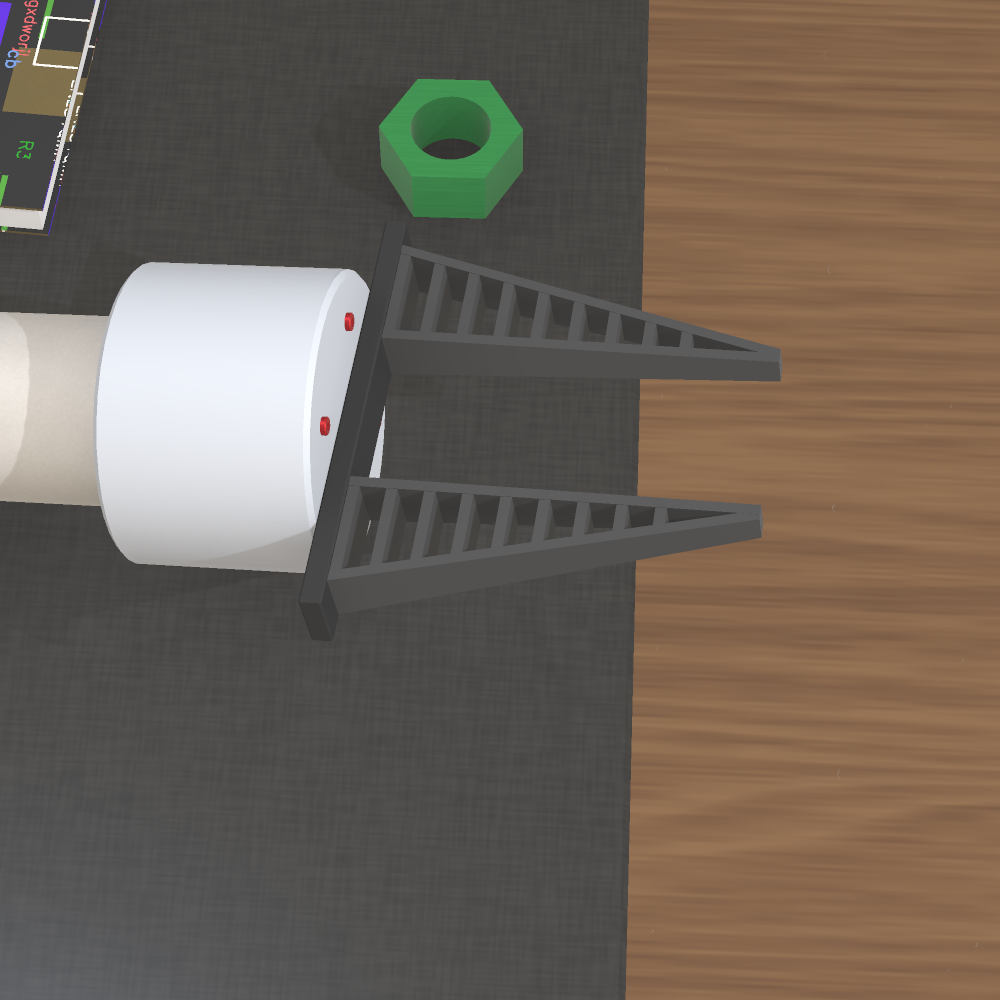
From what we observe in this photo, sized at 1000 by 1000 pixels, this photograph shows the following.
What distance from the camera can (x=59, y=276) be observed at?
0.860 metres

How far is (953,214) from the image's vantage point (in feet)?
5.562

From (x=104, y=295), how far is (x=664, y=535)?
0.763 feet

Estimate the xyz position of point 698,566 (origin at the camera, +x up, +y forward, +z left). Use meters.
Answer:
(-0.037, 1.566, -0.111)

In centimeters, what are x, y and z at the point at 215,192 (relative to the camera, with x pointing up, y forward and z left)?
(9.6, 87.7, 8.9)

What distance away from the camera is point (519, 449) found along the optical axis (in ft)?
2.711

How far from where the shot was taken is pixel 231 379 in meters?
0.709

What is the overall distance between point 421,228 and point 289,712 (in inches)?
6.76

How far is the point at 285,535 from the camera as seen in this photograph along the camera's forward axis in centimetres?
71.9

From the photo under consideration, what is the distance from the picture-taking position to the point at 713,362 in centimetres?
73.5

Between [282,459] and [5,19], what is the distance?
0.259m

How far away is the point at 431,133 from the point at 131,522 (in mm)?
211

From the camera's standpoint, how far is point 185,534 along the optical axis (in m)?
0.726

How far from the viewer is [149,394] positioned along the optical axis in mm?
713

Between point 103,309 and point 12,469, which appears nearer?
point 12,469

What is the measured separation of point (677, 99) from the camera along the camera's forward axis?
5.719ft

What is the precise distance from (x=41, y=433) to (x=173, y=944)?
0.140 metres

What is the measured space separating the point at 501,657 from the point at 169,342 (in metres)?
0.141

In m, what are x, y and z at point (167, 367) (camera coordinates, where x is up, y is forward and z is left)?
(0.034, 0.713, 0.084)

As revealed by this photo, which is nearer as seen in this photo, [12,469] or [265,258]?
[12,469]
